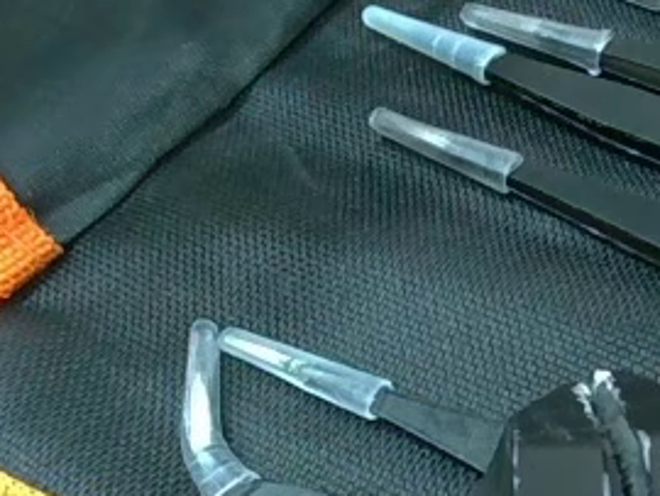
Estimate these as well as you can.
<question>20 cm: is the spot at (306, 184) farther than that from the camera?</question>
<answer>No.</answer>
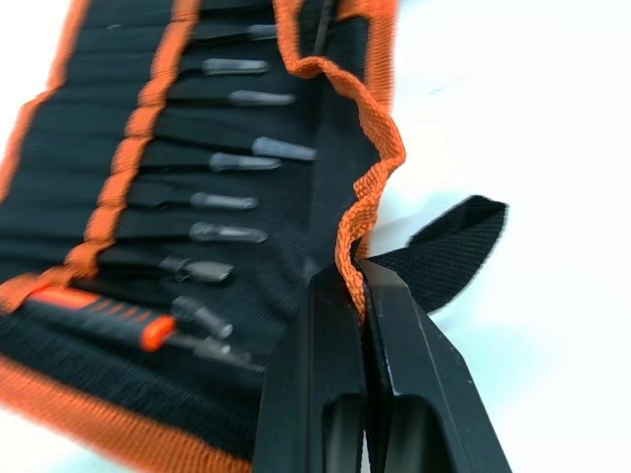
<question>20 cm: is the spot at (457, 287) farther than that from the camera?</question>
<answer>No.</answer>
